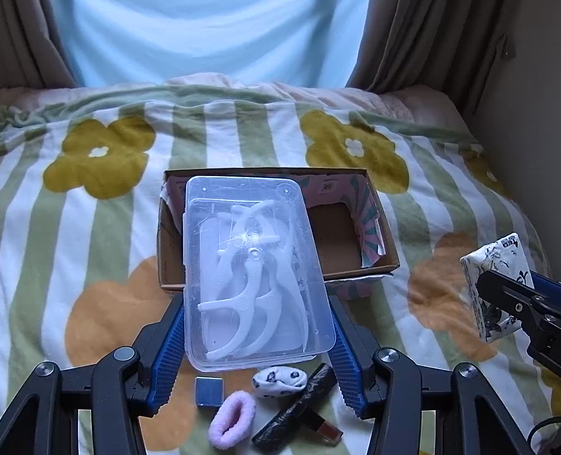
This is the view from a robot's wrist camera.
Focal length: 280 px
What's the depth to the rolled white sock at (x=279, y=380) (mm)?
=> 331 mm.
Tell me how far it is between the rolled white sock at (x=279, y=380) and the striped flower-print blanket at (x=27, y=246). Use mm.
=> 494 mm.
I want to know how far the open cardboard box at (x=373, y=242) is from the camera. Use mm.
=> 435 mm.
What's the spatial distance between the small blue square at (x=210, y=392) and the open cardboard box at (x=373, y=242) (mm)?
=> 324 mm.
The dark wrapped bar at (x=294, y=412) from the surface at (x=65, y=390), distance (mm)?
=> 325 mm.
